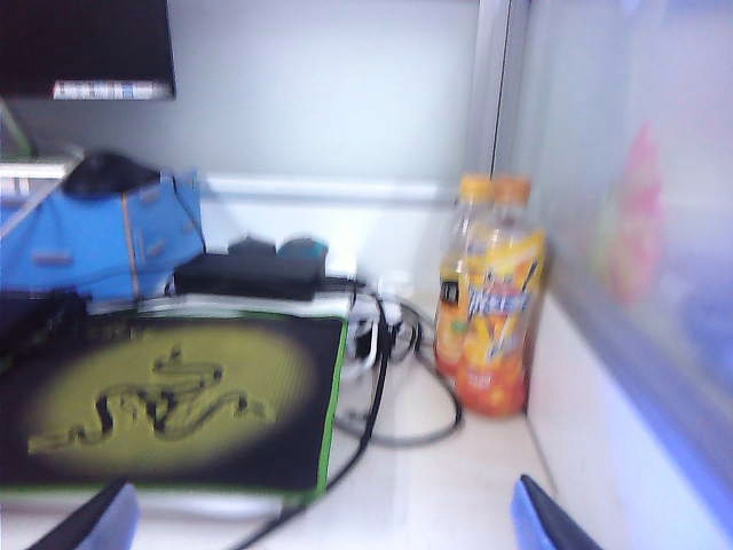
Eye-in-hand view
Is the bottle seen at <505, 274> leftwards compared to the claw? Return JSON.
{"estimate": false}
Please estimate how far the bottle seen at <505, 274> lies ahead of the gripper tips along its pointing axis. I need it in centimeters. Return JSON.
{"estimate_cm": 31.0}
